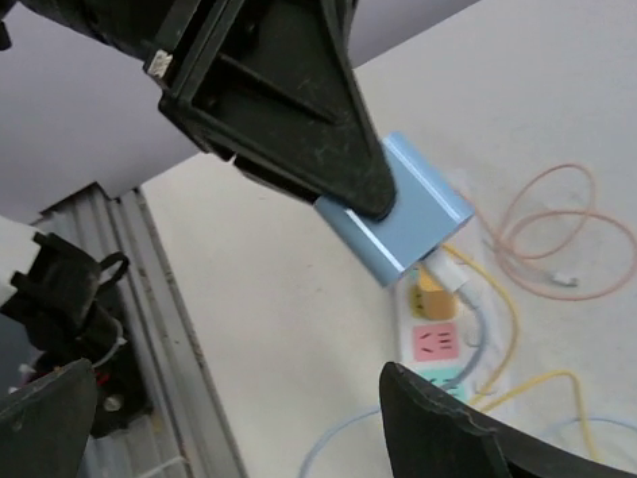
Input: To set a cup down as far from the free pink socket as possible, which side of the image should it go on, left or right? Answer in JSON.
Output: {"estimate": "left"}
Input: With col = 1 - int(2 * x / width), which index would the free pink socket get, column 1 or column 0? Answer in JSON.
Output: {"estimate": "column 0"}
